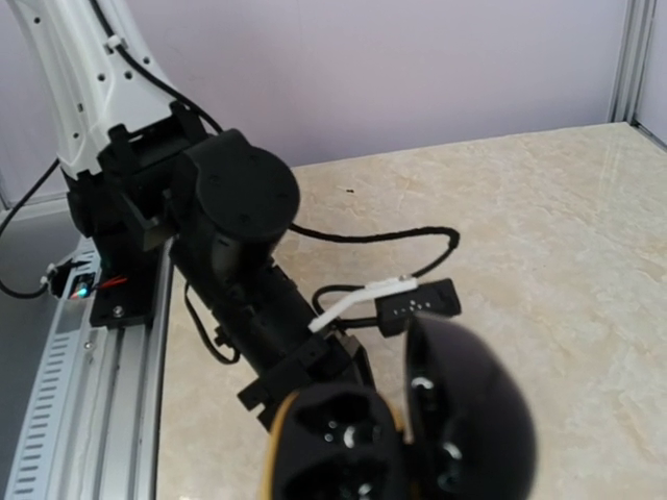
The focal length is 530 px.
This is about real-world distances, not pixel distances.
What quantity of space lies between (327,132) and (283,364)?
0.536 meters

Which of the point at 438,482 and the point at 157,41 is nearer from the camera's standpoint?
the point at 438,482

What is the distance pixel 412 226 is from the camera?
61.5cm

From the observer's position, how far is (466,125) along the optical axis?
816 millimetres

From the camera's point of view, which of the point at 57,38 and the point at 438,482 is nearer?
the point at 438,482

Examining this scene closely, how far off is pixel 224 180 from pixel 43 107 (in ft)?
1.818

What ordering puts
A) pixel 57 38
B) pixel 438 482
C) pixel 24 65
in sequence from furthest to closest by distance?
pixel 24 65 > pixel 57 38 > pixel 438 482

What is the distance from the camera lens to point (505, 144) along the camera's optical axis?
2.476 ft

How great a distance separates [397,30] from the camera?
0.706 m

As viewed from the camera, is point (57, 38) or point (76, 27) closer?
point (76, 27)

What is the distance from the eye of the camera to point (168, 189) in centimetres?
34.0

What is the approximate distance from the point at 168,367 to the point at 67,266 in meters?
0.239

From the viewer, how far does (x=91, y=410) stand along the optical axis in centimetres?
44.1

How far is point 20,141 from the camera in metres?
0.702

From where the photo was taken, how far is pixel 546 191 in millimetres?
651

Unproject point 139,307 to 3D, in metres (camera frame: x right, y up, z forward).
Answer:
(-0.195, -0.059, 0.530)

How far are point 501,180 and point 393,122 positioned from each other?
201 mm

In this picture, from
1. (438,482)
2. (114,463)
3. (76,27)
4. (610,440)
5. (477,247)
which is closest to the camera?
(438,482)

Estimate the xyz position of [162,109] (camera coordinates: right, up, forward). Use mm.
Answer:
(-114, 96, 349)

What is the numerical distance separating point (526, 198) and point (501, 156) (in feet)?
0.363

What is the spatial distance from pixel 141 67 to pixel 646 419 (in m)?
0.466

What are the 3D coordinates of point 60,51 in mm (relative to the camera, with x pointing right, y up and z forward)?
(-204, 152, 367)

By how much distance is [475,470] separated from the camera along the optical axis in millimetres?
75
